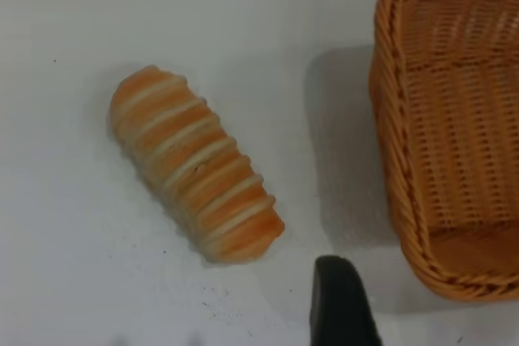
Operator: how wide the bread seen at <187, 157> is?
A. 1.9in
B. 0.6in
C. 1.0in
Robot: A. 1.9in
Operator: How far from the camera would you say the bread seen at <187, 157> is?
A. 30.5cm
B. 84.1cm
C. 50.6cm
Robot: A. 30.5cm
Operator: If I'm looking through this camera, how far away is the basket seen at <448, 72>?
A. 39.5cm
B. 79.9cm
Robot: A. 39.5cm
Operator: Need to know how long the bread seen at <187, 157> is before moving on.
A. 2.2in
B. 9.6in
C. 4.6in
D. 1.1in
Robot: C. 4.6in
